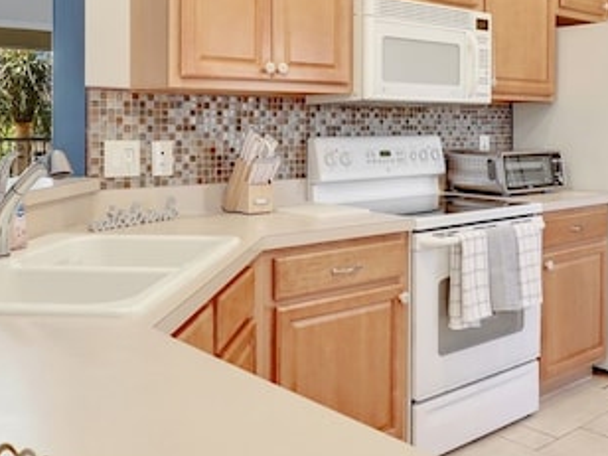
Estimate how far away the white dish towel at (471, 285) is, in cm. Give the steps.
Edge pixels: (466, 230), (471, 328)
True span ≈ 35.4 cm
Span in the image = √((471 − 466)² + (328 − 230)²) = 98 px
Focal length ≈ 720 px
Distance = focal length × true span ÷ span in the image = 720 × 35.4 ÷ 98 = 260.1 cm
